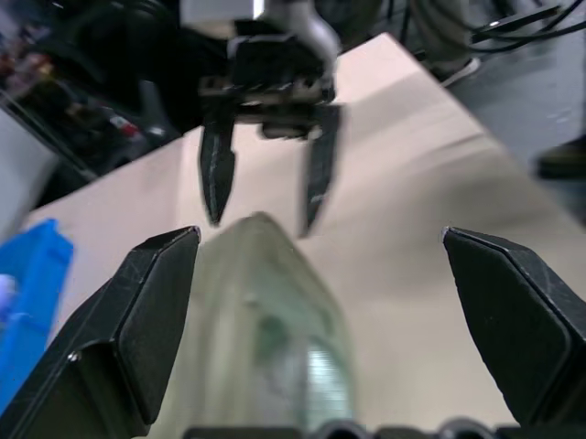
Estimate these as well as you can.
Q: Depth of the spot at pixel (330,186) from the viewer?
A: 8 inches
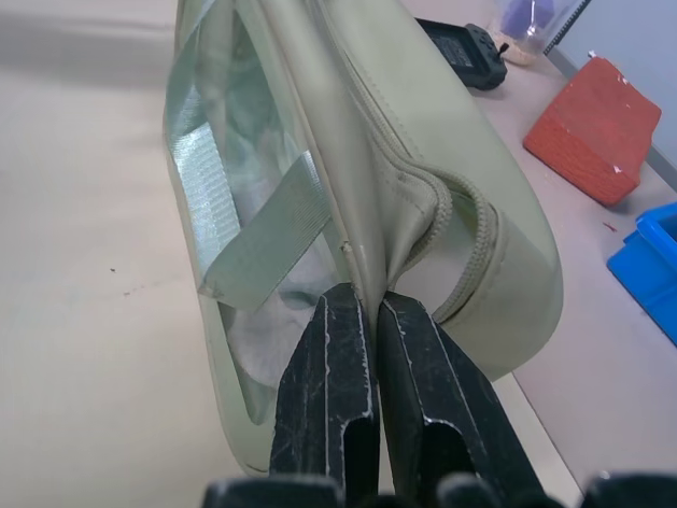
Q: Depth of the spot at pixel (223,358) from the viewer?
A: 8 inches
